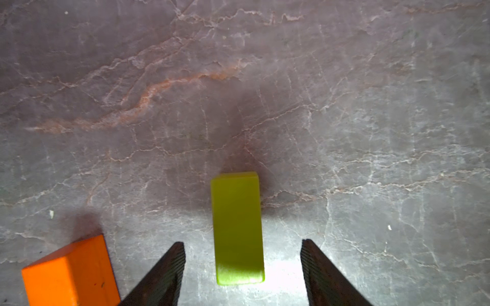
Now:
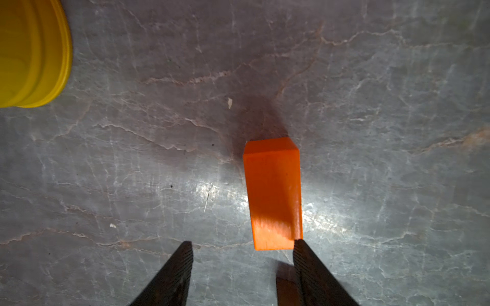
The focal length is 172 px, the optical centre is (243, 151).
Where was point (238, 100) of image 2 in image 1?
[58, 210]
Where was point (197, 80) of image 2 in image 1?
[24, 200]
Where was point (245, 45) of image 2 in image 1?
[58, 170]
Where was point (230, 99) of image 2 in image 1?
[51, 211]
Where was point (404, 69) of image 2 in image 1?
[173, 170]
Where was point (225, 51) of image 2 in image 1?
[43, 176]
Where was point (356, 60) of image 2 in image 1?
[138, 169]
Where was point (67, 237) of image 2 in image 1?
out of view
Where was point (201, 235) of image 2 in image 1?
out of view
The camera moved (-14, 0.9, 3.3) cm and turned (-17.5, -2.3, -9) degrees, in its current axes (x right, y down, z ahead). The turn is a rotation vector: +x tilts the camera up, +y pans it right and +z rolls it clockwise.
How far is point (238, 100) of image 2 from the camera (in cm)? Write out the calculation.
In image 1: (58, 210)
Lens distortion: small
With the camera's turn undone = (58, 210) rotated by (17.5, 2.3, 9) degrees = (75, 128)
Parallax in x = 75 - 238 = -163 px
Pixels from centre = 75 - 243 = -168 px
Depth = (focal length * move right - pixels from centre * move ahead) / parallax = (172 * (-14) - (-168) * 3.3) / (-163) = (-2408 - (-554.4)) / (-163) = -1853.6 / (-163) = 11.4 cm
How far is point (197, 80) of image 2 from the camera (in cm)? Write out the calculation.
In image 1: (24, 200)
Lens distortion: small
With the camera's turn undone = (24, 200) rotated by (17.5, 2.3, 9) degrees = (42, 113)
Parallax in x = 42 - 197 = -155 px
Pixels from centre = 42 - 243 = -201 px
Depth = (focal length * move right - pixels from centre * move ahead) / parallax = (172 * (-14) - (-201) * 3.3) / (-155) = (-2408 - (-663.3)) / (-155) = -1744.7 / (-155) = 11.3 cm
